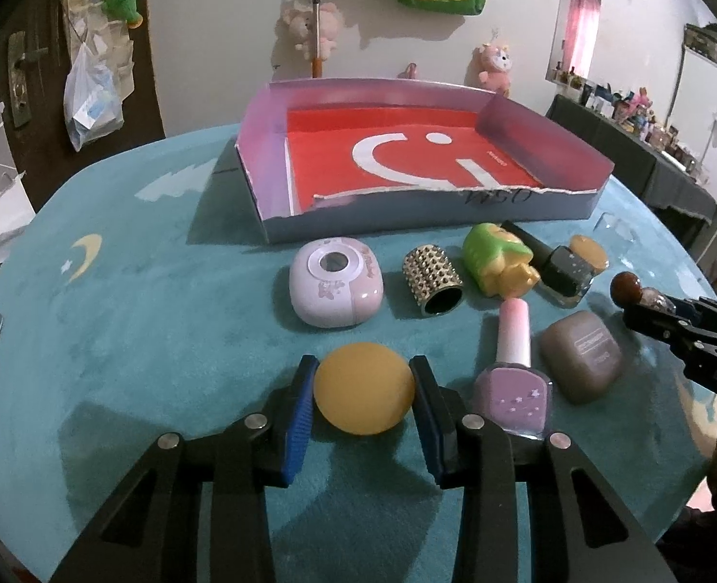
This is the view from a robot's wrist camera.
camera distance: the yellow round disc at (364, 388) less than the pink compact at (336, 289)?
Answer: Yep
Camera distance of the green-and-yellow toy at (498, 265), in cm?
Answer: Looks like 14.1 cm.
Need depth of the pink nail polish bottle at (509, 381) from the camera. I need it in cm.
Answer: The camera is 10.7 cm from the pink nail polish bottle at (509, 381).
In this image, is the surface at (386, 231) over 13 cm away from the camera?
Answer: Yep
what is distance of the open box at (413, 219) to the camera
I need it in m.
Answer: It's about 0.184 m away.
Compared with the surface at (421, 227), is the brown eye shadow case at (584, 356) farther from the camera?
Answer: Nope
